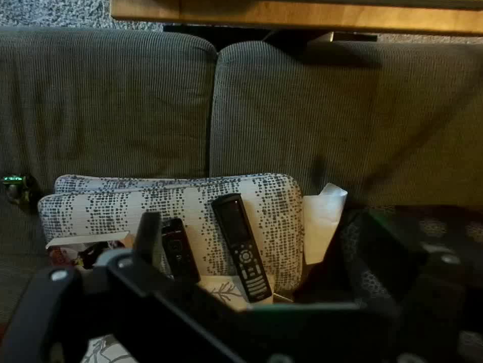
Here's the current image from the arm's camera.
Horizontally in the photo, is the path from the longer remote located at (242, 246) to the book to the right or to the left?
left

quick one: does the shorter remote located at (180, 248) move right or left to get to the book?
left

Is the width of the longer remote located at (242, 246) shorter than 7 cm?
yes

